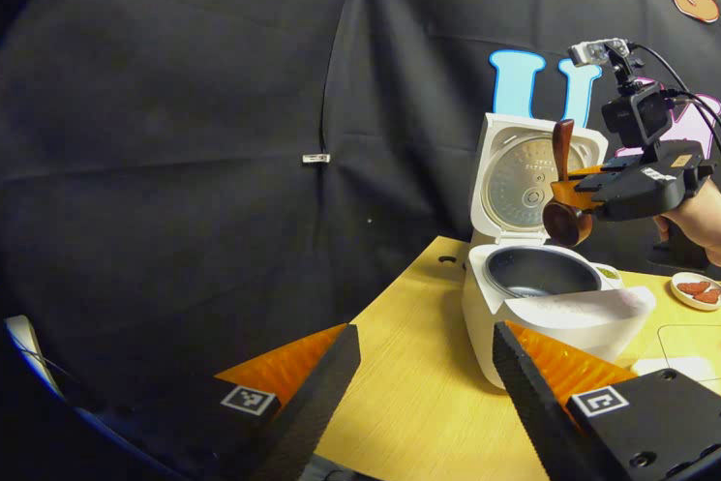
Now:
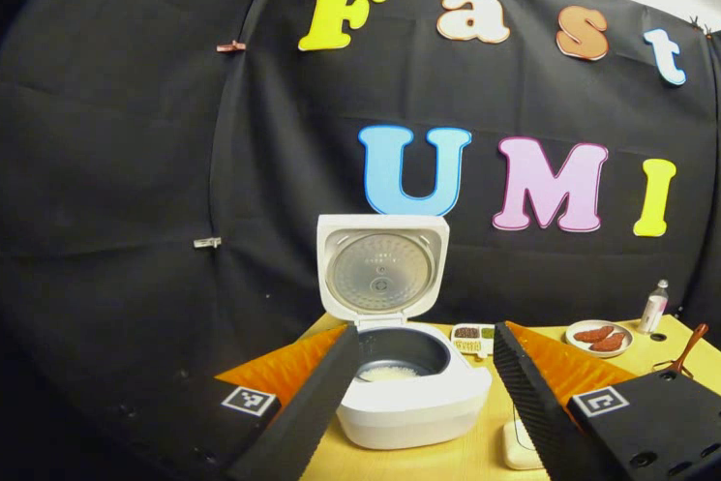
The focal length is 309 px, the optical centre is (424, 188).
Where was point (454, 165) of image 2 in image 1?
[584, 96]
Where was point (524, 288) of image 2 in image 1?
[634, 231]
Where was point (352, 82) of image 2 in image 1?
[482, 9]
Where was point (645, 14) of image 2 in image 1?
out of view
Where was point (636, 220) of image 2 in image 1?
out of view
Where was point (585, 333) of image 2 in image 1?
[687, 284]
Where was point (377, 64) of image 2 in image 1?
out of view
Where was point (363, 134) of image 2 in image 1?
[494, 56]
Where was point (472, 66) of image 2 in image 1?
[600, 9]
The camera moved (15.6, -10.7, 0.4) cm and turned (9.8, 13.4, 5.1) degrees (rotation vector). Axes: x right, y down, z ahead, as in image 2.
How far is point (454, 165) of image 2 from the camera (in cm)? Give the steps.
Same point in image 1: (584, 96)
Lens distortion: too large to triangulate
Depth ≈ 89.0 cm
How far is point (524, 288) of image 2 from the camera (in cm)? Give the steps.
Same point in image 1: (634, 231)
Lens distortion: too large to triangulate
Depth ≈ 87.4 cm
